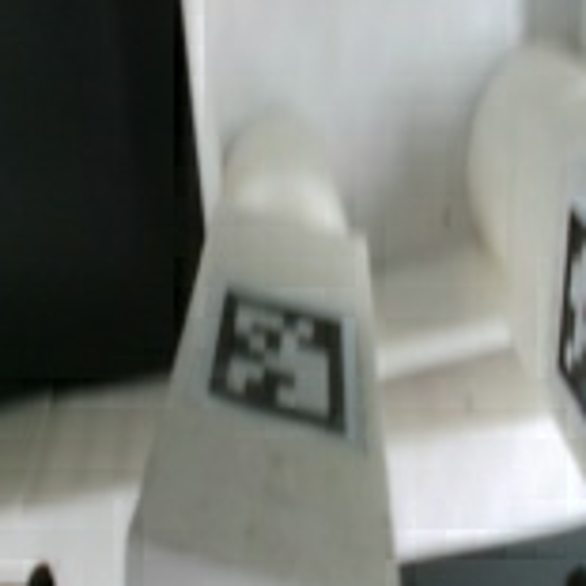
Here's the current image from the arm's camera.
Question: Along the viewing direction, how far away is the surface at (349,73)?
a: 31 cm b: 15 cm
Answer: b

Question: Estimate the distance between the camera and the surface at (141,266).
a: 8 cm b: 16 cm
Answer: b

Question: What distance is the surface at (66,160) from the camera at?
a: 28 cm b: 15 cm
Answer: b

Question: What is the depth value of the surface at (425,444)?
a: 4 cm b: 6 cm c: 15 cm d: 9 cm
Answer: c

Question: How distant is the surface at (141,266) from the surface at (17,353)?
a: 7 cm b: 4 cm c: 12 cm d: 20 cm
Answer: b

